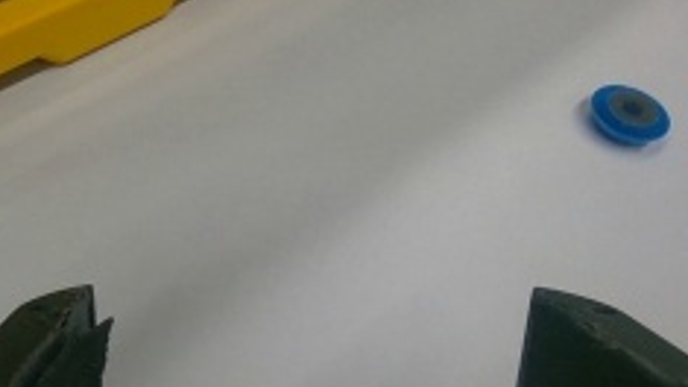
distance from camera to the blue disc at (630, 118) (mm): 234
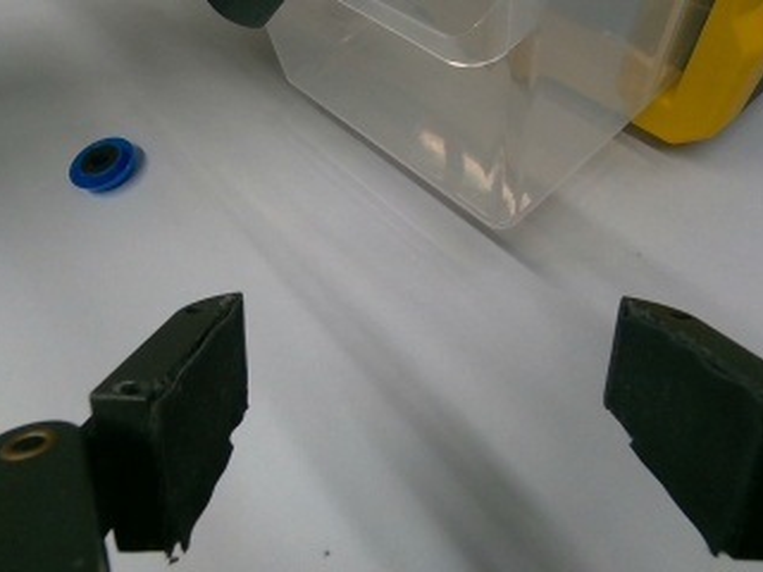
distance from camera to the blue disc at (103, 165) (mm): 224
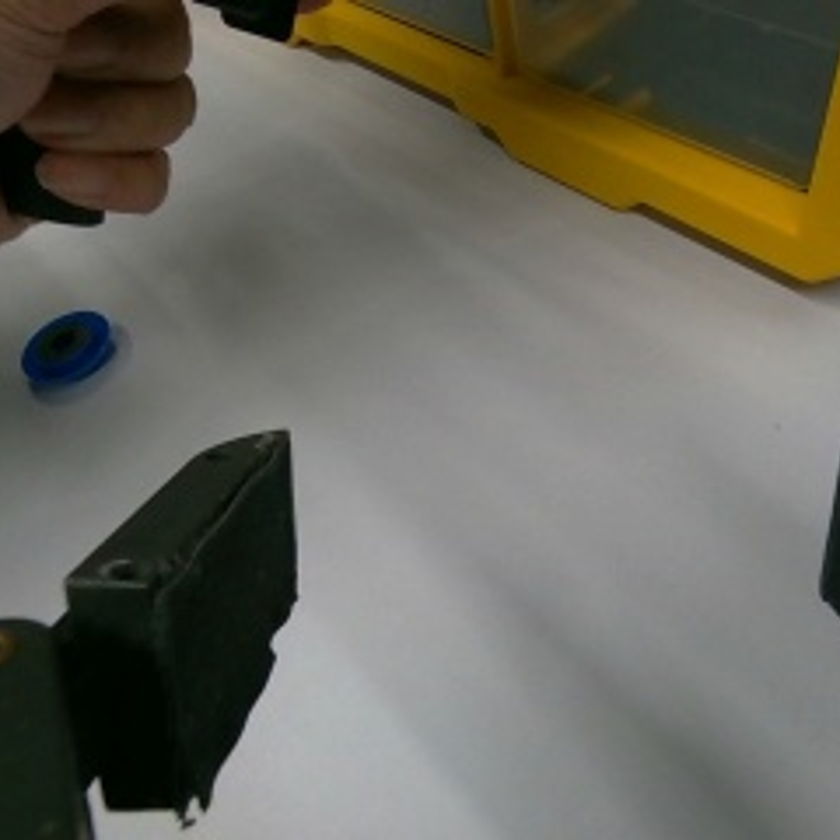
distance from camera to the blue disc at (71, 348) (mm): 241
